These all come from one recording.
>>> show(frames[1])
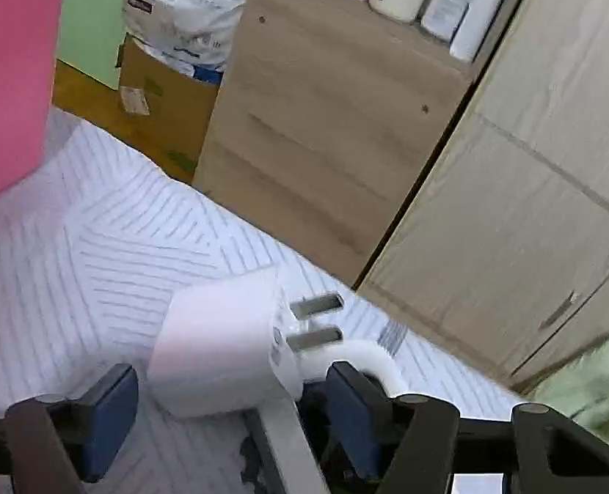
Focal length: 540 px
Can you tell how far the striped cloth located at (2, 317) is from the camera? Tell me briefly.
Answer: Approximately 160 mm.
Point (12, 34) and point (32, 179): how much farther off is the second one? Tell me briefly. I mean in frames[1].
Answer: Point (32, 179) sits 62 mm further back.
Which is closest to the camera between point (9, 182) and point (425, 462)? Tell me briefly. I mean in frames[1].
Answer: Looks like point (425, 462).
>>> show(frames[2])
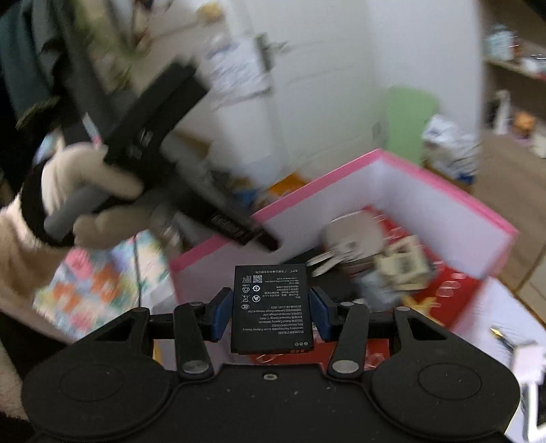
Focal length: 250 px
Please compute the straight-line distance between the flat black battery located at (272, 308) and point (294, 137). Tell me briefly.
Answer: Close to 1399 mm.
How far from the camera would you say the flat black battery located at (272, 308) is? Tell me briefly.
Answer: Around 119 mm.
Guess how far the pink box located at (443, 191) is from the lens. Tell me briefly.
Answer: The pink box located at (443, 191) sits about 232 mm away.
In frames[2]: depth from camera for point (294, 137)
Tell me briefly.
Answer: Close to 1375 mm.
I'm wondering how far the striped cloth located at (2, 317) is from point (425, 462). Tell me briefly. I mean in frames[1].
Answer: Best guess: 145 mm.
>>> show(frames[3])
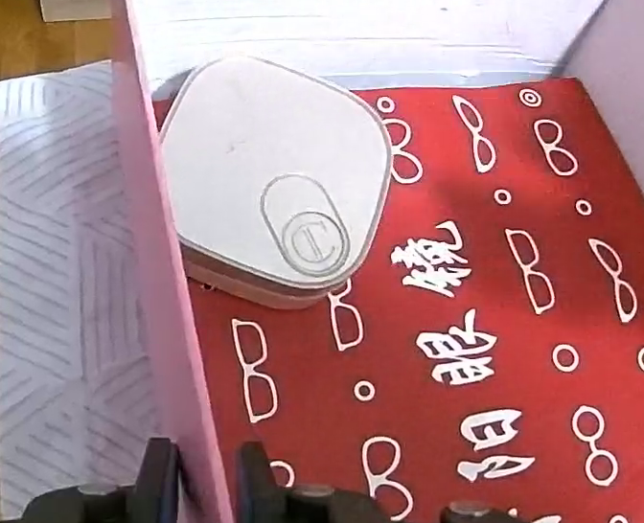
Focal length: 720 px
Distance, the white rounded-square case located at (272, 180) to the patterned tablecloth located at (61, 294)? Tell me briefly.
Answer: Around 80 mm.
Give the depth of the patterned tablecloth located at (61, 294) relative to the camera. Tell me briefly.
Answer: Somewhere near 229 mm.
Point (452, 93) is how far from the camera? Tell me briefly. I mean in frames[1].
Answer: Looks like 913 mm.
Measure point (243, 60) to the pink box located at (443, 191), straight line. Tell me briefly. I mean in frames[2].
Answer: Around 1151 mm, point to point.
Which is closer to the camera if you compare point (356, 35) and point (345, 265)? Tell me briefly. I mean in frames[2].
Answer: Point (345, 265) is closest.
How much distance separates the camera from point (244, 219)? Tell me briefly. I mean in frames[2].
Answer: I'd say 203 mm.
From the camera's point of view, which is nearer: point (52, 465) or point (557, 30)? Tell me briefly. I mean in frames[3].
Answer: Point (52, 465) sits closer.
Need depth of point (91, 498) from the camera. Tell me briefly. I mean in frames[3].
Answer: Around 97 mm.
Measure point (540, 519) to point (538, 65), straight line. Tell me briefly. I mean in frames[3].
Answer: It's about 191 mm.
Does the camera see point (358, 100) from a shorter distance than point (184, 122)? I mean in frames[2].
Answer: No
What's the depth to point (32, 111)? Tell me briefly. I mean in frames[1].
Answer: Depth: 178 mm.
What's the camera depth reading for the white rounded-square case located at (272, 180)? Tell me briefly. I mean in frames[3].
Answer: I'd estimate 225 mm.
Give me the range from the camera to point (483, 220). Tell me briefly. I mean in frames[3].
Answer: 260 mm or so.
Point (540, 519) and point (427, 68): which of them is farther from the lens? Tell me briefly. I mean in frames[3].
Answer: I'd go with point (427, 68).
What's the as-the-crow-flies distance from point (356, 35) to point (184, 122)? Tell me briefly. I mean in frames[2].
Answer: That's roughly 1151 mm.
